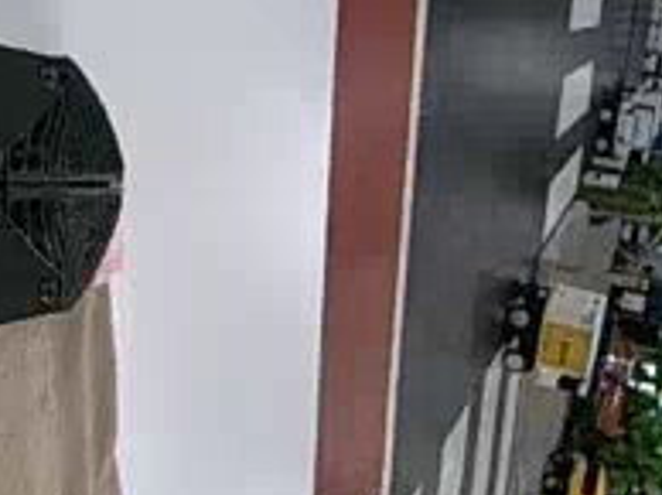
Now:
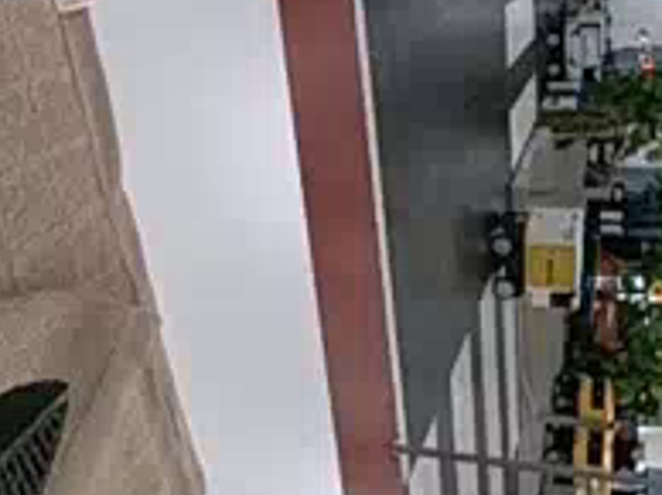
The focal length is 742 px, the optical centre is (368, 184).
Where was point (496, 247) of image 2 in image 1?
[514, 317]
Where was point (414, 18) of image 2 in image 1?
[471, 74]
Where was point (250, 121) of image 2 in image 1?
[273, 325]
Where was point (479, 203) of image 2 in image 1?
[504, 269]
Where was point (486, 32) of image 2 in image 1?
[540, 98]
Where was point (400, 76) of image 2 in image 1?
[447, 138]
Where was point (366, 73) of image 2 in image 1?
[413, 132]
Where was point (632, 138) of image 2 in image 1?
out of view
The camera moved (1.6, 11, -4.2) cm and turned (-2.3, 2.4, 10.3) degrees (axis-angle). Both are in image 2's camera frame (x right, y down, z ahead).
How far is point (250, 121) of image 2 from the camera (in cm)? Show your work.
Match in image 1: (273, 325)
Lens distortion: small
With the camera's turn undone = (273, 325) rotated by (2.3, -2.4, -10.3) degrees = (266, 313)
Shift in y = 313 - 121 = 192 px
Pixels from centre = 313 - 184 = 129 px
Depth = (focal length × move down - pixels from centre × move ahead) / shift = (742 × 11 - 129 × (-4.2)) / 192 = (8162 - (-541.8)) / 192 = 8703.8 / 192 = 45.3 cm
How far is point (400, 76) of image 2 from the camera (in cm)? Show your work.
Match in image 1: (447, 138)
Lens distortion: small
With the camera's turn undone = (447, 138) rotated by (2.3, -2.4, -10.3) degrees = (404, 98)
Shift in y = 98 - 76 = 22 px
Pixels from centre = 98 - 184 = -86 px
Depth = (focal length × move down - pixels from centre × move ahead) / shift = (742 × 11 - (-86) × (-4.2)) / 22 = (8162 - 361.2) / 22 = 7800.8 / 22 = 354.6 cm
